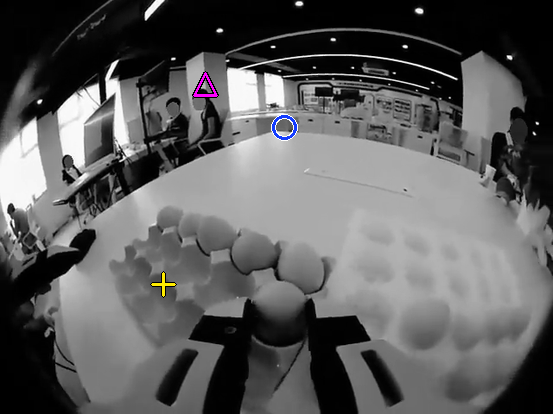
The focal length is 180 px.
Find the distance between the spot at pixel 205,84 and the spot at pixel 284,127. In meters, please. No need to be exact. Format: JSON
{"estimate_m": 2.3}
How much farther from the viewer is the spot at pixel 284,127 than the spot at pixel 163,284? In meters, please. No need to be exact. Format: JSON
{"estimate_m": 3.2}
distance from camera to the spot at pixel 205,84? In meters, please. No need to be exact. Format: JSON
{"estimate_m": 3.2}
